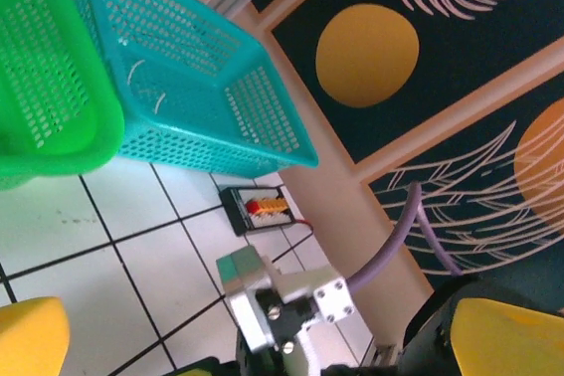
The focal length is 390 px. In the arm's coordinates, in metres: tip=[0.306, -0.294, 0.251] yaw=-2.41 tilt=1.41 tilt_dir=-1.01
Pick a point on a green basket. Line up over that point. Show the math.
Green basket: at (28, 106)
Spot straight below the gripper: below the picture
Gap right in the picture ≈ -0.072 m
Gap up in the picture ≈ 0.253 m
Picture right, in the arm's axes = (cos(yaw), sin(yaw)) = (cos(-2.41), sin(-2.41)) = (-0.744, -0.668)
Picture up, in the arm's axes = (-sin(yaw), cos(yaw)) = (0.668, -0.744)
Move = gap right × picture right + gap up × picture up = -0.072 × (-0.744, -0.668) + 0.253 × (0.668, -0.744) = (0.223, -0.140) m
New position = tip + move = (0.306, -0.294) + (0.223, -0.140) = (0.529, -0.434) m
Distance to move = √(0.223² + (-0.140)²) = 0.263 m
Already lined up (within 0.02 m)? 0.263 ≥ 0.02, so no
